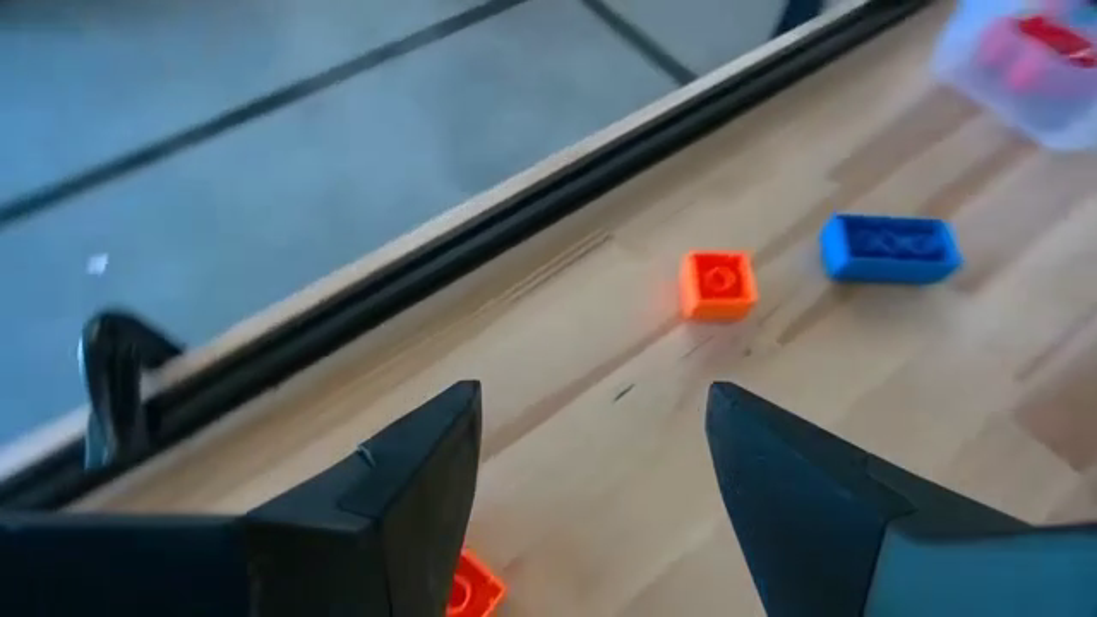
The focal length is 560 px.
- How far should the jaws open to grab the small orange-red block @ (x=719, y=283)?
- 40mm, roughly.
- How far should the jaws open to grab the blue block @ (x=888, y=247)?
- 36mm, roughly.
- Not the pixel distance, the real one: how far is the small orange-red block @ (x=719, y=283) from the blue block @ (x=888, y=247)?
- My estimate is 101mm.
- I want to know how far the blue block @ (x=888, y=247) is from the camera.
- Maybe 306mm.
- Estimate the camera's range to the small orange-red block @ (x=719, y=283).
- Estimated at 295mm.
